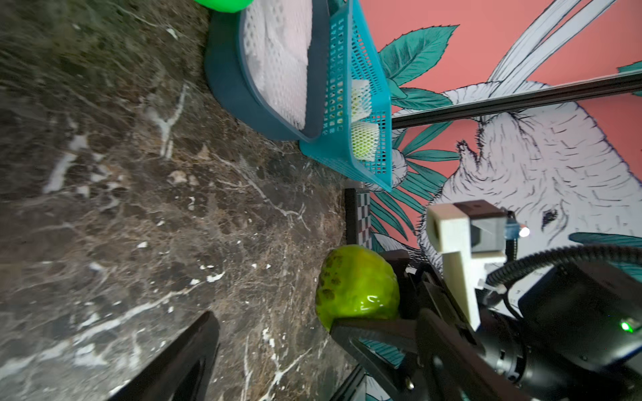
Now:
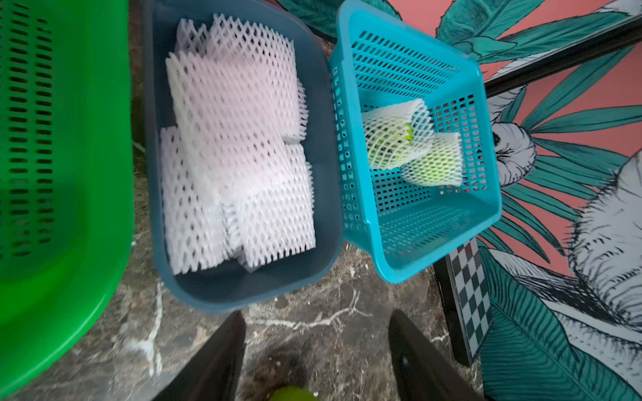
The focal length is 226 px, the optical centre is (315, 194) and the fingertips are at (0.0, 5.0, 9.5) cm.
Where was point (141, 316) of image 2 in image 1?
[166, 99]
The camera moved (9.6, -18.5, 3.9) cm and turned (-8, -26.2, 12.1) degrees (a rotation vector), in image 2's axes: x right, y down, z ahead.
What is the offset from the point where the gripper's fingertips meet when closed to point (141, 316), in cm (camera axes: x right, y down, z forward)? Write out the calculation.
Match in image 1: (166, 99)
Lens distortion: small
With the camera's turn undone = (166, 99) rotated by (8, 26.2, -12.1) degrees = (265, 101)
Parallax in y = 101 - 316 = -215 px
Pixels from centre = 101 - 194 = -93 px
Depth = (focal length * move down - pixels from centre * move ahead) / parallax = (226 * (-18.5) - (-93) * 3.9) / (-215) = (-4181 - (-362.7)) / (-215) = -3818.3 / (-215) = 17.8 cm
Right of the camera: about -13.7 cm
Down from the camera: about 9.1 cm
From the fingertips = (right, down, depth) - fingertips = (-13.7, 9.1, 17.8) - (0.0, 5.0, 9.5) = (-13.7, 4.1, 8.3) cm
Would closing now pinch that exact spot? no
